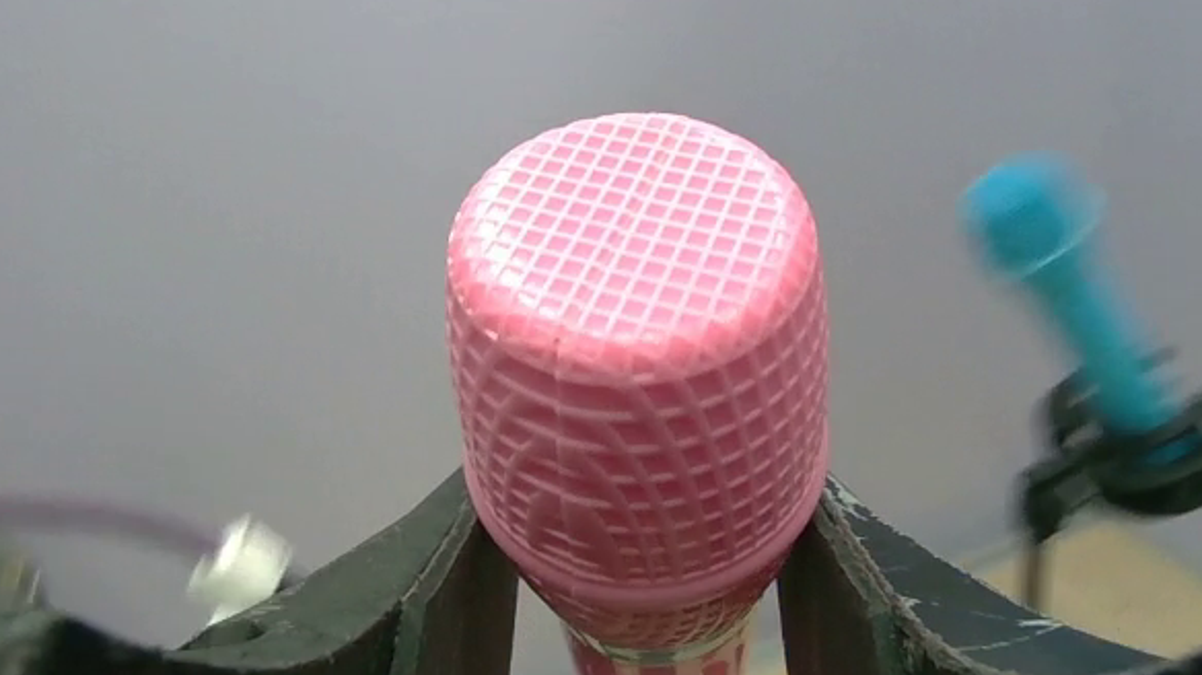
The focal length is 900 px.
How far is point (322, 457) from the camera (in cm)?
62.2
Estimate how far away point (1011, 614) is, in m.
0.082
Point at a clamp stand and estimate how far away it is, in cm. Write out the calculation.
Position in the image: (1159, 472)
Edges: (1062, 381), (1146, 517)
Apparent span = sqrt((1146 - 1062)**2 + (517 - 381)**2) = 160 px
Real span ~ 8.6 cm
Depth = focal length * real span / apparent span = 900 * 8.6 / 160 = 48.4 cm
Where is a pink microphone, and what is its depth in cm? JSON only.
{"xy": [639, 328], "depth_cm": 7.7}
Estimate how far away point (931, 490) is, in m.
0.827
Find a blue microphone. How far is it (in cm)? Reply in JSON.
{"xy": [1032, 212], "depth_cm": 37.3}
